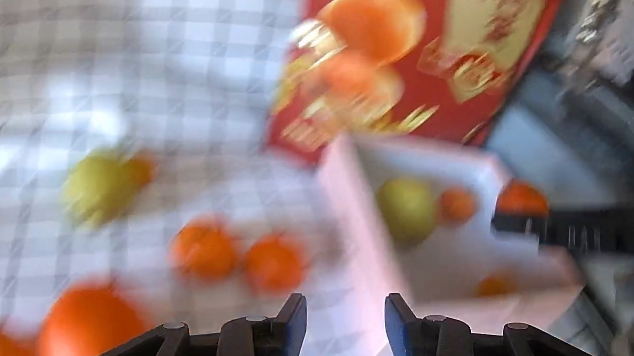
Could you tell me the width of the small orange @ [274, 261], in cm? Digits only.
4.4

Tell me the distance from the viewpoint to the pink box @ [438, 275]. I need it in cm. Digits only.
33.4

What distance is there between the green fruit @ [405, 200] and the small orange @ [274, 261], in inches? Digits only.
5.0

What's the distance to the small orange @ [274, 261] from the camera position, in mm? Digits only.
252

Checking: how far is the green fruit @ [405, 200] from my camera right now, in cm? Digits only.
31.6

